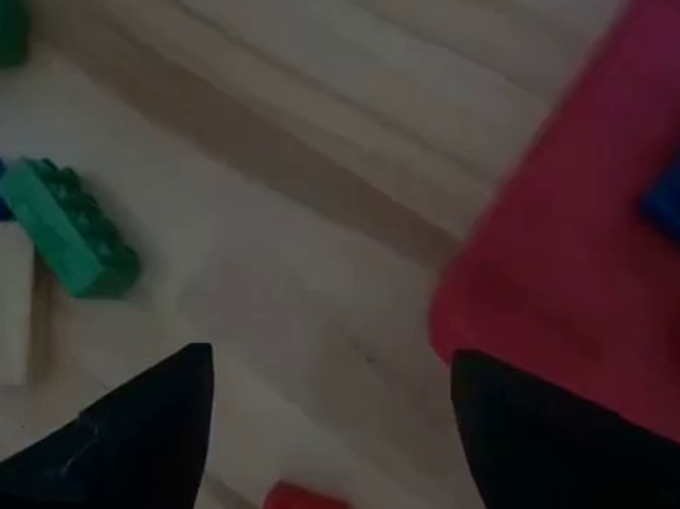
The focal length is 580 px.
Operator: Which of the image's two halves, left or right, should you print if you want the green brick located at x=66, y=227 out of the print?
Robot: right
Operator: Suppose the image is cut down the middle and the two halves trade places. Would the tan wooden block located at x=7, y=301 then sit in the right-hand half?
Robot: yes
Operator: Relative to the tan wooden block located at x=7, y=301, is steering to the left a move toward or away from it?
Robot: toward
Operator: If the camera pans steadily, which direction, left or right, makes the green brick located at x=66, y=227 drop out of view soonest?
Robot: right
